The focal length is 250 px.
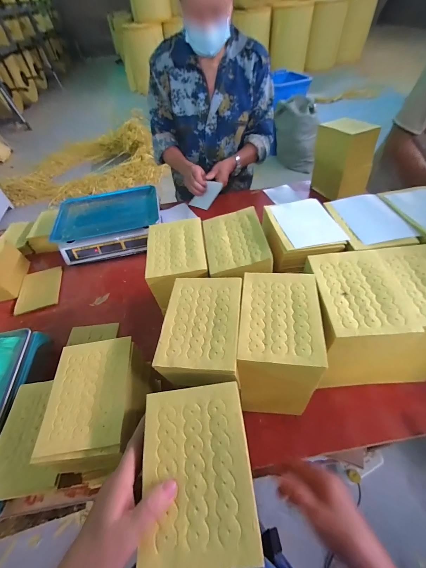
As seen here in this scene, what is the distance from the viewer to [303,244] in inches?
18.57

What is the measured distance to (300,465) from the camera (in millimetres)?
332

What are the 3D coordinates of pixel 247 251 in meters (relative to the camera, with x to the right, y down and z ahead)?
(0.066, -0.062, 0.462)

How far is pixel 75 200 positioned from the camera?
87.7 centimetres

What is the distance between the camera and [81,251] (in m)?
0.763

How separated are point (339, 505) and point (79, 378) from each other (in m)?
0.394

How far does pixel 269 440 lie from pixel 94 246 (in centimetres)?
69.1

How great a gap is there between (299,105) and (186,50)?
183.1 centimetres

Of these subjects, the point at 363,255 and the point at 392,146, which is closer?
the point at 363,255

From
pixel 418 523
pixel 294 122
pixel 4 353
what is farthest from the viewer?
pixel 294 122

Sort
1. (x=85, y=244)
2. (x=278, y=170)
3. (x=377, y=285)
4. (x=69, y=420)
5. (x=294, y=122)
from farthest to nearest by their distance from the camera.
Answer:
(x=278, y=170), (x=294, y=122), (x=85, y=244), (x=377, y=285), (x=69, y=420)

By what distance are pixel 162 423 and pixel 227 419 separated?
8.0 cm

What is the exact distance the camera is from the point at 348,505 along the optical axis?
29.9 centimetres

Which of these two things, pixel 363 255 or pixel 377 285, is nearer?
pixel 377 285

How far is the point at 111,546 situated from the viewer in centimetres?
23.2

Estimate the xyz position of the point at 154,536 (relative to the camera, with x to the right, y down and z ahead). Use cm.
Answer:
(-5.7, 24.8, 24.1)

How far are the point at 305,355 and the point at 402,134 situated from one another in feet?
3.649

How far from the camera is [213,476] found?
0.866ft

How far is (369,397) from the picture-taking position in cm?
48.1

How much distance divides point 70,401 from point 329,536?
377 millimetres

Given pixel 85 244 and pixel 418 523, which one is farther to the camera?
pixel 418 523

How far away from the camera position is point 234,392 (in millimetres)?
308

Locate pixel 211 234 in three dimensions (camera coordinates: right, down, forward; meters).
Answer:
(-0.004, -0.104, 0.514)
